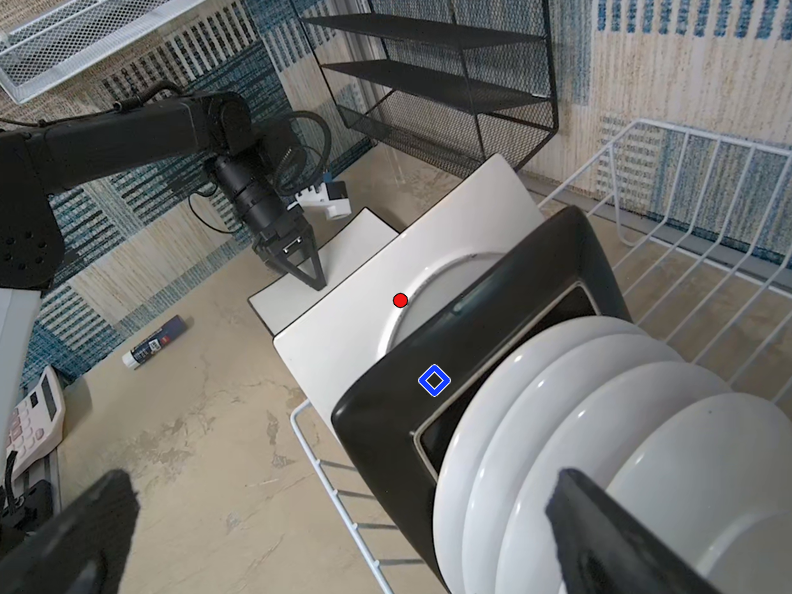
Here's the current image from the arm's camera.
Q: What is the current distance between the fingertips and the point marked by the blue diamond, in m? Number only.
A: 0.156
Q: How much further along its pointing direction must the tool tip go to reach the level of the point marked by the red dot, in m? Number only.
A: 0.180
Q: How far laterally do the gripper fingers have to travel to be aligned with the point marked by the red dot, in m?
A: 0.040 right
